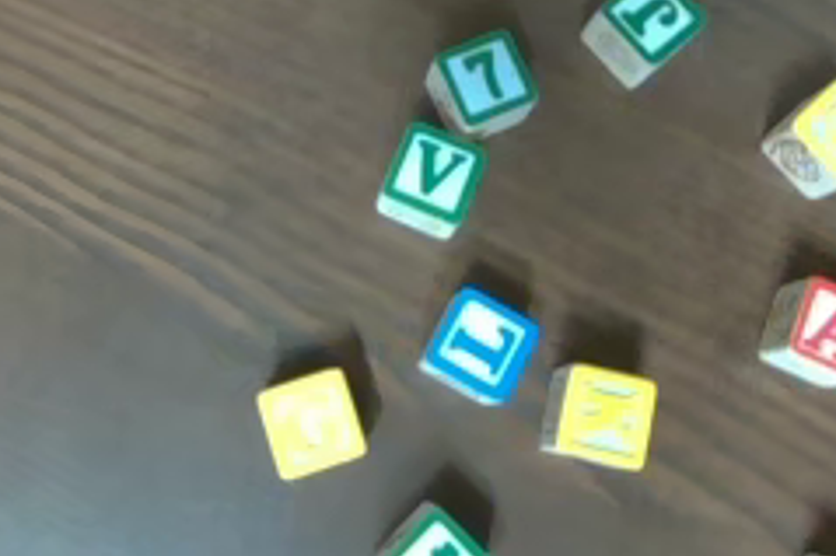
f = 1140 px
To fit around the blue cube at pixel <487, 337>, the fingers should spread 3.2 cm.
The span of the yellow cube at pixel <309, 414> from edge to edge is 3.0 cm.
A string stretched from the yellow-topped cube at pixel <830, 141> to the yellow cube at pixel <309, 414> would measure 21.1 cm.
